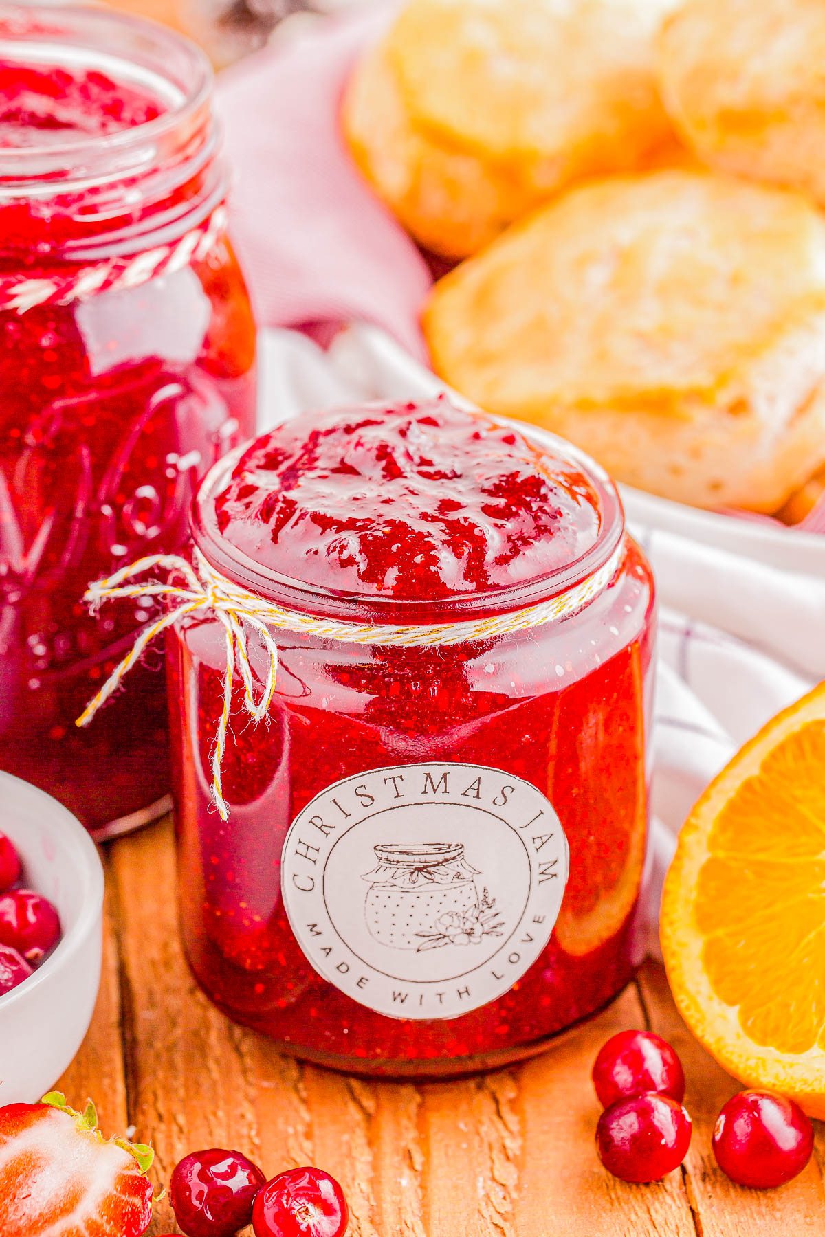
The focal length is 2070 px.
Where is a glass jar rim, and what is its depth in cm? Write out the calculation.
Position in the image: (408, 605)
Opposite edges: (212, 564), (620, 542)
Apparent span = sqrt((620 - 212)^2 + (564 - 542)^2) = 409 px
Actual span ≈ 6.1 cm
Distance = focal length * actual span / apparent span = 2070 * 6.1 / 409 = 30.9 cm
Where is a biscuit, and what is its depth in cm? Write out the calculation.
Position in the image: (424, 168)
Opposite edges: (348, 89), (491, 238)
Apparent span = sqrt((491 - 348)^2 + (238 - 89)^2) = 207 px
Actual span ≈ 4.6 cm
Distance = focal length * actual span / apparent span = 2070 * 4.6 / 207 = 46.0 cm
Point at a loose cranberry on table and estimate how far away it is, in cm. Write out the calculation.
Position in the image: (762, 1139)
Opposite edges: (715, 1128), (812, 1150)
Apparent span = sqrt((812 - 715)^2 + (1150 - 1128)^2) = 99 px
Actual span ≈ 1.5 cm
Distance = focal length * actual span / apparent span = 2070 * 1.5 / 99 = 31.4 cm
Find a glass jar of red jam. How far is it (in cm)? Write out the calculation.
Position in the image: (416, 740)
Opposite edges: (406, 1071), (425, 403)
Apparent span = sqrt((425 - 406)^2 + (1071 - 403)^2) = 668 px
Actual span ≈ 10.3 cm
Distance = focal length * actual span / apparent span = 2070 * 10.3 / 668 = 31.9 cm
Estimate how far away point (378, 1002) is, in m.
0.327
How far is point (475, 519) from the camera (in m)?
0.311
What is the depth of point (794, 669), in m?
0.400
